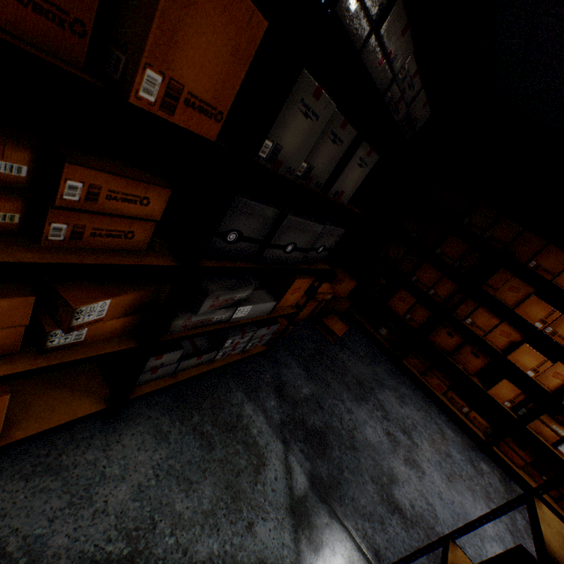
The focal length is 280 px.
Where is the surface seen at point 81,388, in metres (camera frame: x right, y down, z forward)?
(-0.92, 0.49, 1.30)

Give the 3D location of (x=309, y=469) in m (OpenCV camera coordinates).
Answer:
(0.17, 1.17, 1.76)

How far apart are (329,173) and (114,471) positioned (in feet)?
5.28

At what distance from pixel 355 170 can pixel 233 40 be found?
920 mm

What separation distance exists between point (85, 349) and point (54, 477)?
1.87ft

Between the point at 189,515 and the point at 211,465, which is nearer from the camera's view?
the point at 189,515

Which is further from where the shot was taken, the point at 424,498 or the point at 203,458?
the point at 424,498

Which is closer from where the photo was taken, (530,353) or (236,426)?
(236,426)

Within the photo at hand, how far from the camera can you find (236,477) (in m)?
1.48

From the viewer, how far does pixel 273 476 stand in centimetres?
160

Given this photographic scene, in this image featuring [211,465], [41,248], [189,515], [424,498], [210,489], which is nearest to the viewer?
[41,248]

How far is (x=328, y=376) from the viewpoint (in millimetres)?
2646

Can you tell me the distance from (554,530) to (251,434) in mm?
1359

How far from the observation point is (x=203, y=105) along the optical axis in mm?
655

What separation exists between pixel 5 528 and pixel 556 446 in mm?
4236

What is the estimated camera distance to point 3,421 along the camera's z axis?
964 mm

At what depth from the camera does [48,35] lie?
492mm

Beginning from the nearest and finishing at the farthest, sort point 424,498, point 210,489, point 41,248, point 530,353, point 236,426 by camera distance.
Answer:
point 41,248 → point 210,489 → point 236,426 → point 424,498 → point 530,353

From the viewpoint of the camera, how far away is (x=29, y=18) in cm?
47

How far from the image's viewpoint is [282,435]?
184 centimetres

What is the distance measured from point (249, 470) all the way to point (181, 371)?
2.18 ft

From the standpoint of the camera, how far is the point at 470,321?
325 centimetres

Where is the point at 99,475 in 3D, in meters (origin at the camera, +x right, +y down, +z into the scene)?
(-0.77, 0.81, 1.18)
